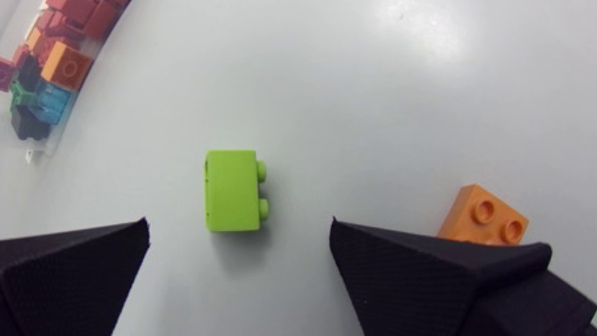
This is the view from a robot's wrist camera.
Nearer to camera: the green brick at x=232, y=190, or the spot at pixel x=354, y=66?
The green brick at x=232, y=190
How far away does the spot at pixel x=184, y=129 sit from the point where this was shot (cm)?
Around 15.6cm
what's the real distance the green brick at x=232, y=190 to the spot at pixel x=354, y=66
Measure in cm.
Around 8.2cm
